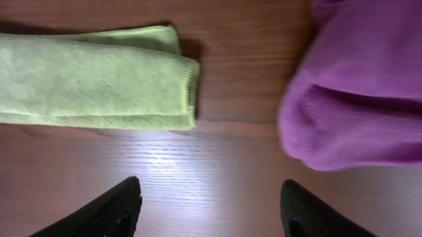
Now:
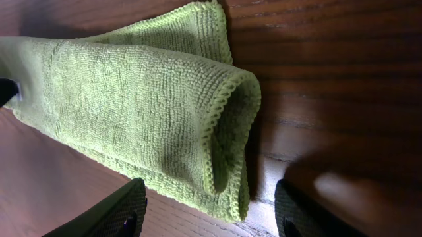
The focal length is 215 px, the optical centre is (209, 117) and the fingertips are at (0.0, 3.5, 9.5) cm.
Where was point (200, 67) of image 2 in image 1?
[177, 58]
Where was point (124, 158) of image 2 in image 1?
[120, 113]
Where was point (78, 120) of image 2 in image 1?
[72, 96]
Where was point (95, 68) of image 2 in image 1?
[93, 59]
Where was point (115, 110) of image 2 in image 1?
[112, 85]
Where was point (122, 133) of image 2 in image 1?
[122, 97]
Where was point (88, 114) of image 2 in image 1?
[83, 91]
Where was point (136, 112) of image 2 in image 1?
[134, 84]
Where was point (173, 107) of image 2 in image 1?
[163, 78]
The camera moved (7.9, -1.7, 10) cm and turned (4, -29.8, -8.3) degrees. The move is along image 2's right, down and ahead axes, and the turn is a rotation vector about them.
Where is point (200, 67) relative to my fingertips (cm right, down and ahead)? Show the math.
In image 1: (177, 58)
Lens distortion: small
Corrected for the turn = (177, 58) rotated by (-4, 29.8, 8.3) degrees = (301, 75)
Disparity in x = 301 - 200 = 101 px
Pixels from centre = 301 - 209 = 92 px
Depth = (focal length * move right - pixels from centre * move ahead) / disparity = (215 * 7.9 - 92 * 10) / 101 = (1698.5 - 920) / 101 = 778.5 / 101 = 7.7 cm
Right of the camera = (x - centre x) * depth / focal length = (200 - 209) * 7.7 / 215 = -0.3 cm
Down from the camera = (y - centre y) * depth / focal length = (67 - 117) * 7.7 / 215 = -1.8 cm
Offset = (right, down, depth) - fingertips = (-0.3, -1.8, 7.7) - (0.0, 3.5, 9.5) = (-0.3, -5.3, -1.8) cm
Between the fingers? no
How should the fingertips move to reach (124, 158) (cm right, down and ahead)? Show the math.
In image 1: (120, 113)
Lens distortion: small
Corrected for the turn = (120, 113) rotated by (-4, 29.8, 8.3) degrees = (237, 124)
Disparity in x = 237 - 124 = 113 px
Pixels from centre = 237 - 209 = 28 px
Depth = (focal length * move right - pixels from centre * move ahead) / disparity = (215 * 7.9 - 28 * 10) / 113 = (1698.5 - 280) / 113 = 1418.5 / 113 = 12.6 cm
Right of the camera = (x - centre x) * depth / focal length = (124 - 209) * 12.6 / 215 = -5.0 cm
Down from the camera = (y - centre y) * depth / focal length = (158 - 117) * 12.6 / 215 = 2.4 cm
Offset = (right, down, depth) - fingertips = (-5.0, 2.4, 12.6) - (0.0, 3.5, 9.5) = (-5.0, -1.1, 3.1) cm
Between the fingers? no
